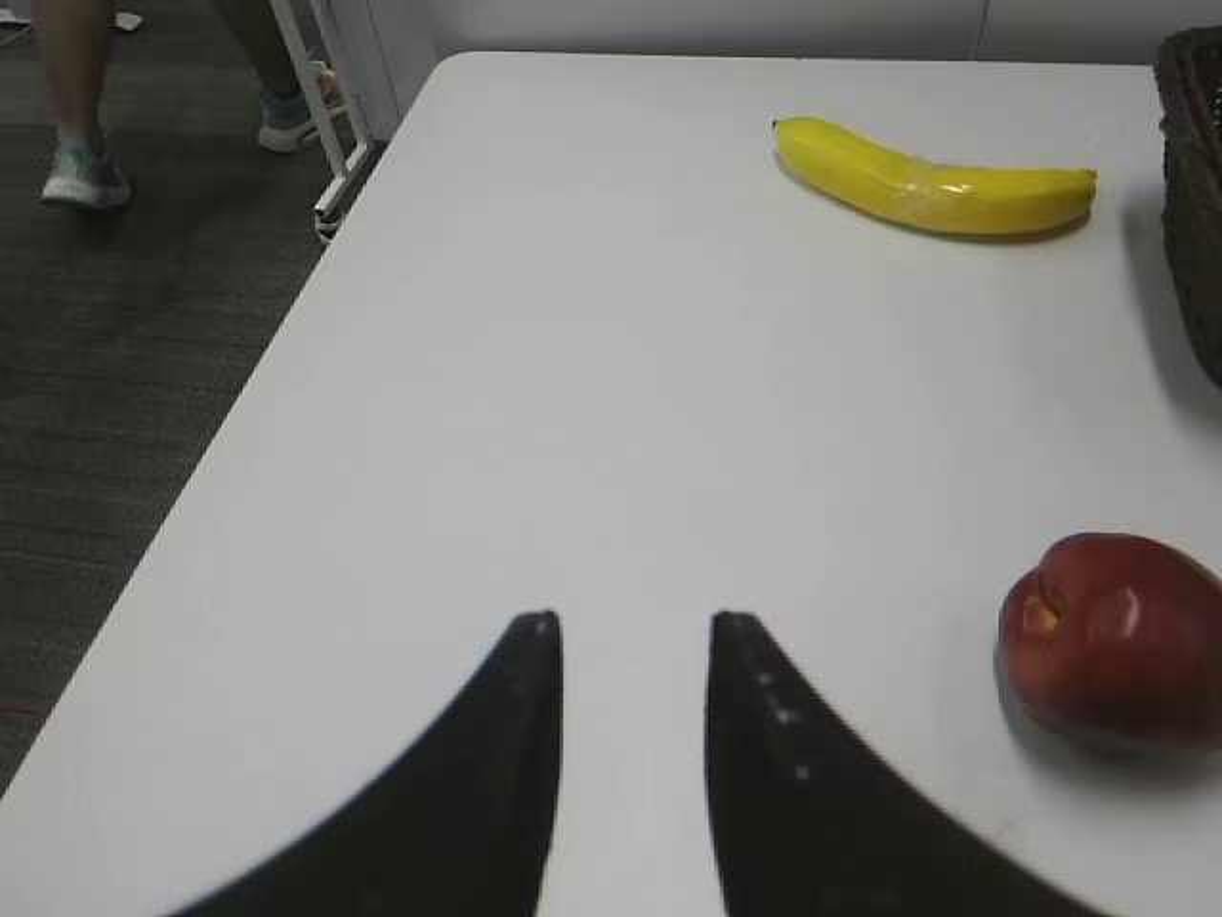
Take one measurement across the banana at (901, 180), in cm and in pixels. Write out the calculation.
True size ≈ 15.9 cm
Opposite edges: (777, 158), (1087, 215)
Size in the image = √((1087 - 777)² + (215 - 158)²) = 315 px
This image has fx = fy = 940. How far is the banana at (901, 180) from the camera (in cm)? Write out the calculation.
Depth = focal length · true size / size in the image = 940 · 15.9 / 315 = 47.4 cm
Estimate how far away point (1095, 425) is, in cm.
39.8
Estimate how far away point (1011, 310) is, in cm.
44.3
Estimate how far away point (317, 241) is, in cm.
164.6
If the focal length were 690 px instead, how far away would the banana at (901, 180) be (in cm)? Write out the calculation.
Depth = focal length · true size / size in the image = 690 · 15.9 / 315 = 34.8 cm
